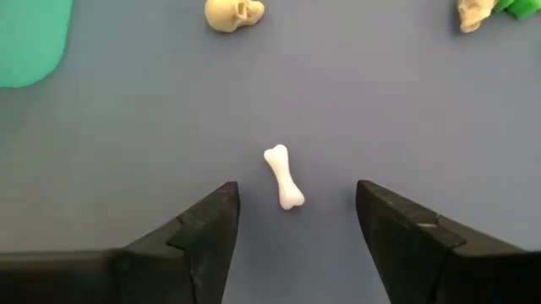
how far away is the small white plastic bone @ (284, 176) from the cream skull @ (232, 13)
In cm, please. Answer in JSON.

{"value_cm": 7.0}

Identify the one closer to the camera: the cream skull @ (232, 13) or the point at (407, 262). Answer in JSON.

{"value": "point at (407, 262)"}

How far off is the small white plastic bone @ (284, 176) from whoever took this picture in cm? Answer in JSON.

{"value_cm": 10.9}

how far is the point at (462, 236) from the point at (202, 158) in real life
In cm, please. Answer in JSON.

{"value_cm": 8.9}

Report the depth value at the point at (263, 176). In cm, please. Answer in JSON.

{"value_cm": 11.2}

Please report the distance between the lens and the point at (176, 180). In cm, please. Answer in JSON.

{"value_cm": 11.1}

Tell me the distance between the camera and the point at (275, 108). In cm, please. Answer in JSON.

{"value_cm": 11.7}

